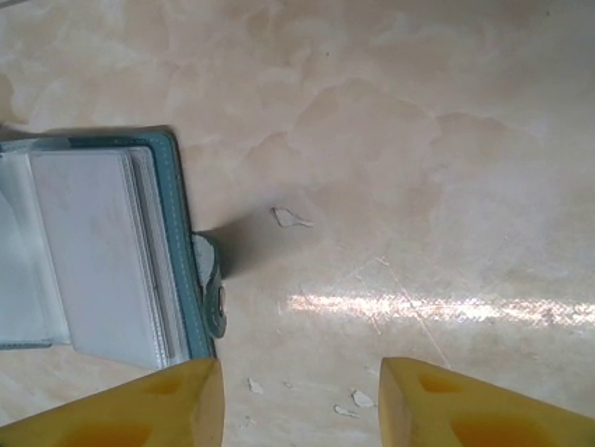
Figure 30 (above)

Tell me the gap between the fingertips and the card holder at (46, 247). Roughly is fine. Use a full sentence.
The Euclidean distance from the gripper fingertips to the card holder at (46, 247) is 20 cm.
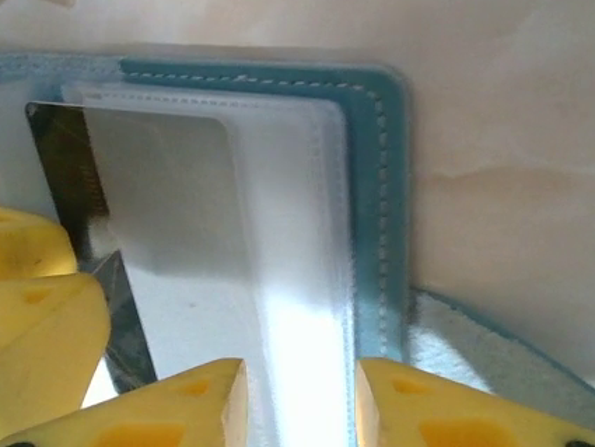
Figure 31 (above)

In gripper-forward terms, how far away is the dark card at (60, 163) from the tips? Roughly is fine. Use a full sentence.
The remaining forward travel before the fingers are even with the dark card at (60, 163) is 4 cm.
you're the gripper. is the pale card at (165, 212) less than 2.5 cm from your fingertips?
no
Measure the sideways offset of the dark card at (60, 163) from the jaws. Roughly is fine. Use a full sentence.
In the left-right direction, the dark card at (60, 163) is displaced from the claw by 5 cm left.
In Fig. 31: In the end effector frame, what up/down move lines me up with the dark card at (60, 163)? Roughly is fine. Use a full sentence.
Relative to where the jaws point in the wrist view, the dark card at (60, 163) is 2 cm up.
